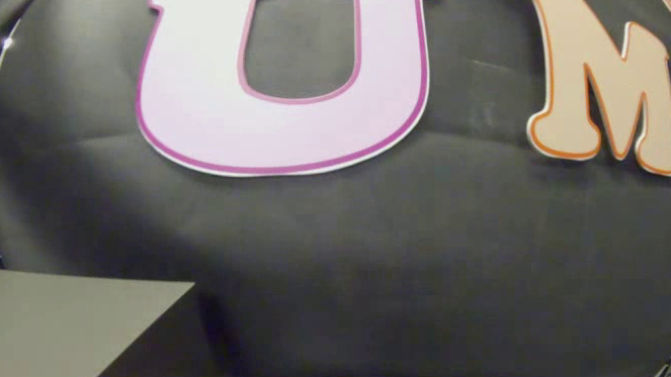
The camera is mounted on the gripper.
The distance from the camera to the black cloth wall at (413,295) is 11.2 inches.
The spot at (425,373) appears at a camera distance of 11.7 inches.
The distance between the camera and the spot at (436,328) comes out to 11.4 inches.
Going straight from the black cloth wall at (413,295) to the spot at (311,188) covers 5.7 inches.
